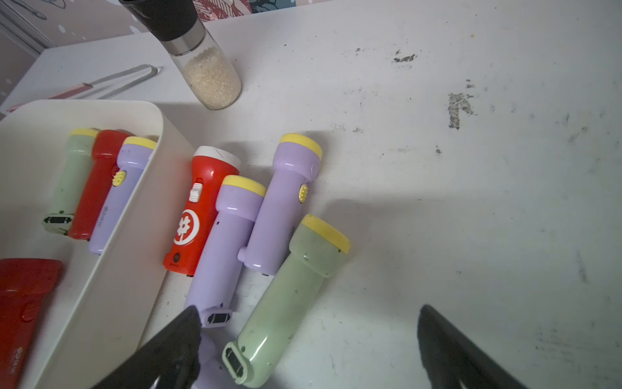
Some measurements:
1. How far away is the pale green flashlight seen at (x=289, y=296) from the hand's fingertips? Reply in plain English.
The Euclidean distance from the gripper fingertips to the pale green flashlight seen at (x=289, y=296) is 7 cm.
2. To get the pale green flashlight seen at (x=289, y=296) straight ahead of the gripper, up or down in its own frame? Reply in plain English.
In the gripper's frame, the vertical direction toward the pale green flashlight seen at (x=289, y=296) is down.
